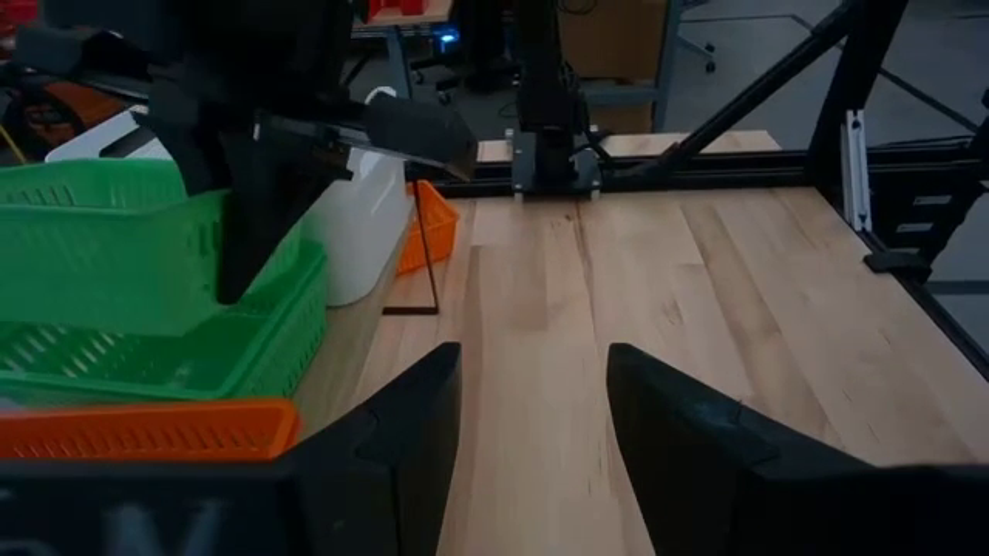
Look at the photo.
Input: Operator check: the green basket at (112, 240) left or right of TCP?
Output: left
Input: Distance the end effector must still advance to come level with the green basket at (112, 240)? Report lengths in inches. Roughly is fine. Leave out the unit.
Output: 3
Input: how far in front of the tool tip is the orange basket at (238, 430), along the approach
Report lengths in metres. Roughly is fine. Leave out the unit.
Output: 0.08
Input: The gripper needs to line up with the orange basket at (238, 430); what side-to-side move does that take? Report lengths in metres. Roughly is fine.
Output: 0.12 to the left
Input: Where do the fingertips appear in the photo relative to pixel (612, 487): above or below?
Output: above
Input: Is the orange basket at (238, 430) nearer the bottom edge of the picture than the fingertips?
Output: yes
